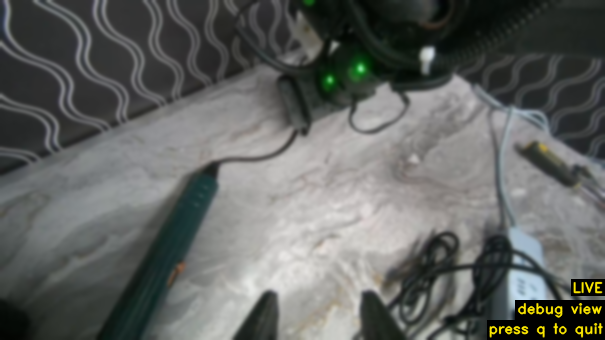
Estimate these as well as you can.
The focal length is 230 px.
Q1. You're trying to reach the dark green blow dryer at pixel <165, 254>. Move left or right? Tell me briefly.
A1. left

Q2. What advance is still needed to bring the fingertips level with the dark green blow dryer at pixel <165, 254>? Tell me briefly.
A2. Looks like 9.6cm.

